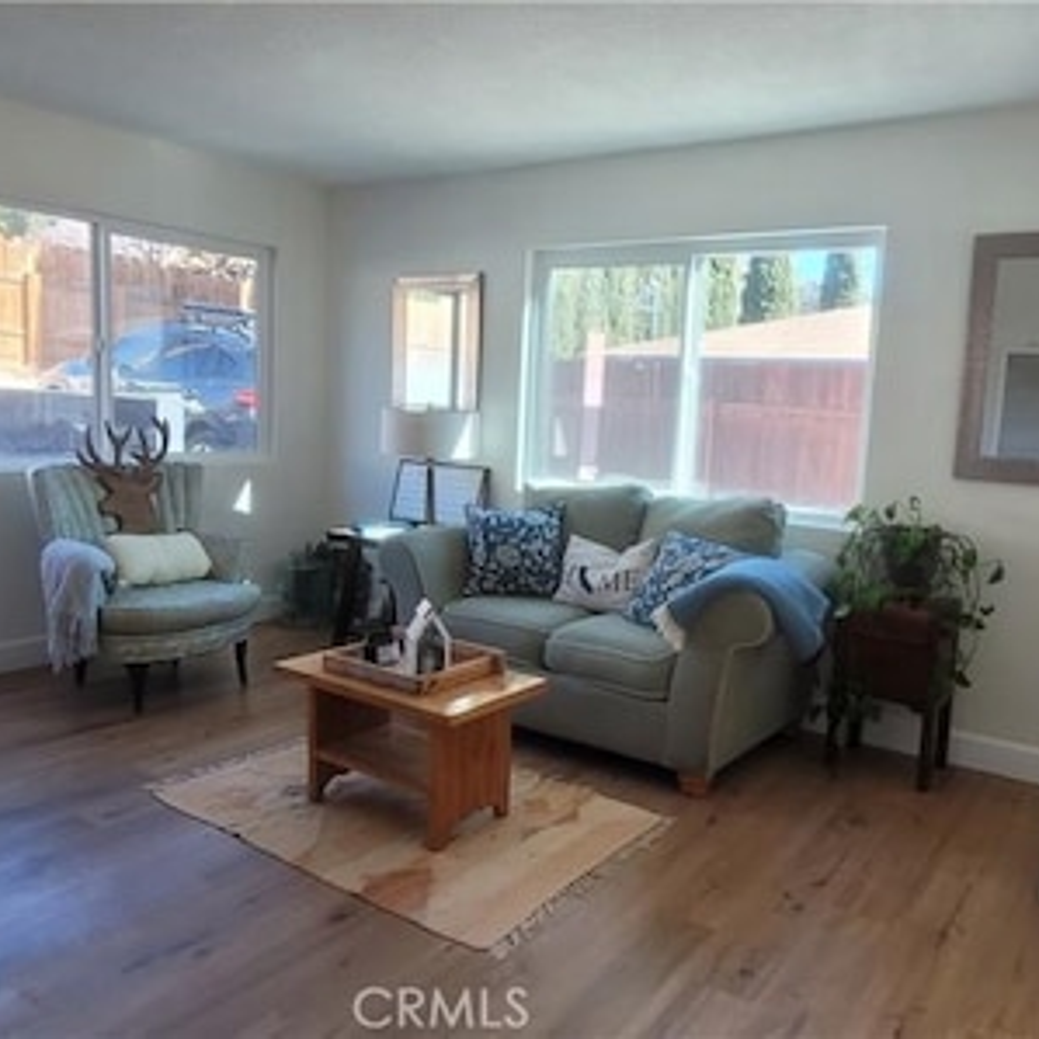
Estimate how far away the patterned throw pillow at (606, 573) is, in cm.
354.1
